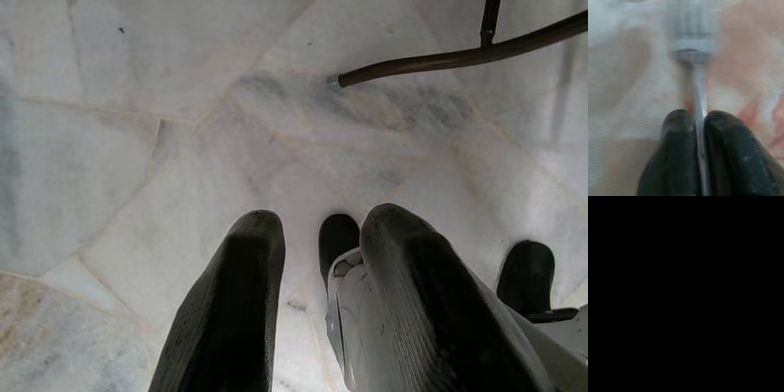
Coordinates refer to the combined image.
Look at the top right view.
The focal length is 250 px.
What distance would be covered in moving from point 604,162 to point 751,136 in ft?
0.206

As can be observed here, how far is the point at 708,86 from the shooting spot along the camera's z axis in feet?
0.417

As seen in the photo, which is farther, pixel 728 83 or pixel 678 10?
pixel 678 10

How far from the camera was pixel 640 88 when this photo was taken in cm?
12.7

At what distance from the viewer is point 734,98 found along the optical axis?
123 millimetres

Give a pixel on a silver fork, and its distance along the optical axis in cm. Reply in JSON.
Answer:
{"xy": [693, 49], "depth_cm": 14.2}

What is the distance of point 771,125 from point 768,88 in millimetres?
21

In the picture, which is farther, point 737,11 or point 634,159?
point 737,11

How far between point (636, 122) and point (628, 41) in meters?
0.056

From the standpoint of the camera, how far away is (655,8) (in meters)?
0.165

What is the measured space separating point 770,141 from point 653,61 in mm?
73

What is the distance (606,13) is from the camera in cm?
16.3

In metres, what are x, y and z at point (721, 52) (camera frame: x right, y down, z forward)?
(0.020, -0.025, 0.140)

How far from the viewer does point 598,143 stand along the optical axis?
0.109 metres

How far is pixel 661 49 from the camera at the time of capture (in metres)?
0.142

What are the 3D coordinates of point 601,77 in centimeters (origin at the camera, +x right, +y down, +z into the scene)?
(-4.6, -1.1, 13.1)

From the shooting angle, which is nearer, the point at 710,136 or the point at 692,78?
the point at 710,136

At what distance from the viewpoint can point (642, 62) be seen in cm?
13.7
